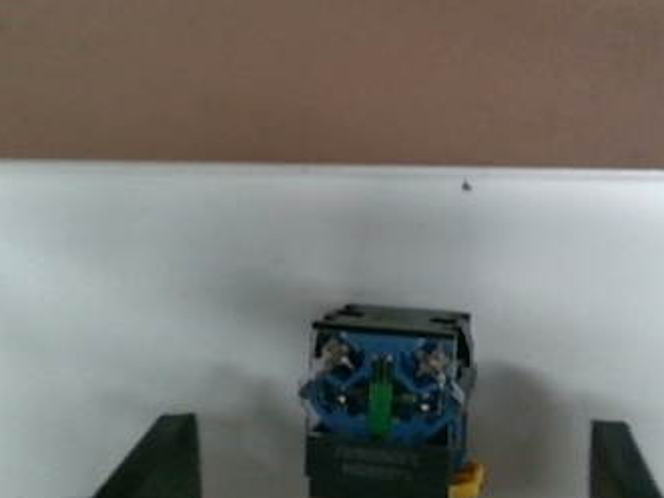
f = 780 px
How far is pixel column 191, row 193 from where the picture was taken in mm?
=> 214 mm
Roughly how far is pixel column 191, row 193 from pixel column 167, row 260 in the actual scene in mm?
=> 20 mm
What's the length of the vector from pixel column 181, row 402 to pixel column 622, row 258 in mm?
=> 125 mm
what is distance of pixel column 622, row 258 to the camera
Answer in mm.
=> 187 mm
What's the depth of pixel column 181, row 402 in this frame in mm?
=> 227 mm
How far from the camera would you say pixel column 374, row 219 is in mm?
=> 202 mm
What is the depth value of pixel column 167, row 260 in mm?
=> 220 mm
Quick sanity check: pixel column 626, row 39 more than 860 mm out from the camera? Return a boolean.
=> False
